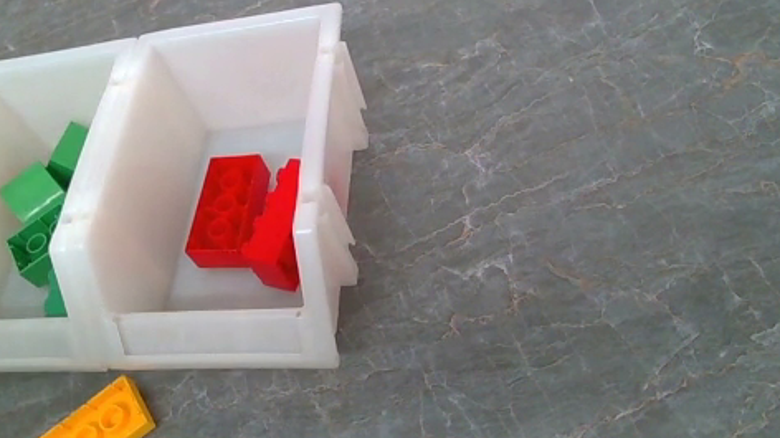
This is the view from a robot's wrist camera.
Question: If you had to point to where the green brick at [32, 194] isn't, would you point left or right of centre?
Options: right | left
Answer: right

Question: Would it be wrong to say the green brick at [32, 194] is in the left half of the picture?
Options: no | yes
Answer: no

